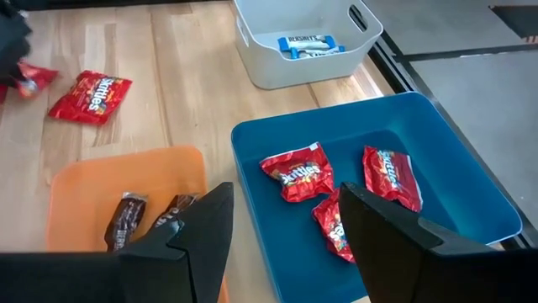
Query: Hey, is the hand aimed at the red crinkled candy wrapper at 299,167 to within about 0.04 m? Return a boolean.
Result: False
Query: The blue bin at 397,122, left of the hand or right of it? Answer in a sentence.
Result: From the hand's current position, the blue bin at 397,122 is to the right.
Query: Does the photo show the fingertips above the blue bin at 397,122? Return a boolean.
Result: False.
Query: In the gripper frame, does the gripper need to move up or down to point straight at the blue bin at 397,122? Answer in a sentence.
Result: In the tool frame, the vertical direction toward the blue bin at 397,122 is down.
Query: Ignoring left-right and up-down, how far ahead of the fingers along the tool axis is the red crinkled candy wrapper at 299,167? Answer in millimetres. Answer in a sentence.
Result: The approach-axis offset between the TCP and the red crinkled candy wrapper at 299,167 is 198 mm.
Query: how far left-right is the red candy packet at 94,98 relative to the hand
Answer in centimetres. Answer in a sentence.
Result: The horizontal offset in the image from the tool tip to the red candy packet at 94,98 is 23.3 cm to the left.
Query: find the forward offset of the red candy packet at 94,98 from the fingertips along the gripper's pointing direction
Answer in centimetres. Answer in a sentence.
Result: The remaining forward travel before the fingers are even with the red candy packet at 94,98 is 25.0 cm.
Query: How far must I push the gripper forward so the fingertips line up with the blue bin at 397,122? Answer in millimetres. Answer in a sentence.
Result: Along the tool axis, the blue bin at 397,122 sits beyond the tool tip by 271 mm.
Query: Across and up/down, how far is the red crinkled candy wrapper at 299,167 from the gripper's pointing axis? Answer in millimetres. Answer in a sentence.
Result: The in-plane displacement from the gripper axis to the red crinkled candy wrapper at 299,167 amounts to 25 mm to the right and 77 mm down.
